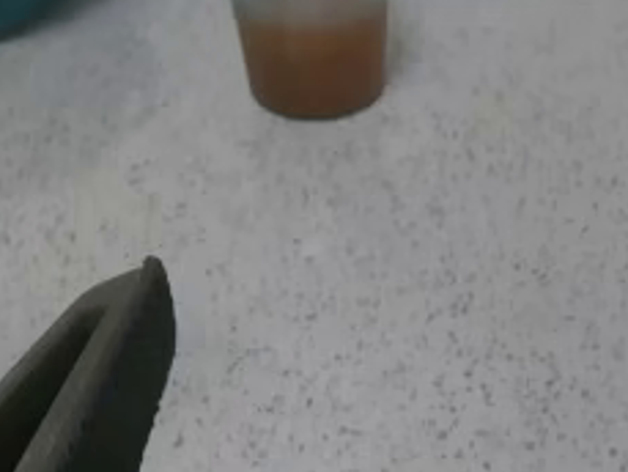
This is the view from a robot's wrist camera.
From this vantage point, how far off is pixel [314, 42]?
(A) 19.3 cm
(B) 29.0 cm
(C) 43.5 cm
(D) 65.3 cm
(C)
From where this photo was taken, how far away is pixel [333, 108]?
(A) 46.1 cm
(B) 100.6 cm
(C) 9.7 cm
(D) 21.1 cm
(A)
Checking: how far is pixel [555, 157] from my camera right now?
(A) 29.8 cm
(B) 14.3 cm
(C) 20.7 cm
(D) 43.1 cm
(D)
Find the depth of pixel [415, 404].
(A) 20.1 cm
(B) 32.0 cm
(B)
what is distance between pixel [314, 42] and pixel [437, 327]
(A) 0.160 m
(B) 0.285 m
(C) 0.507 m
(A)
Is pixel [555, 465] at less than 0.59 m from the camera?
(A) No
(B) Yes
(B)
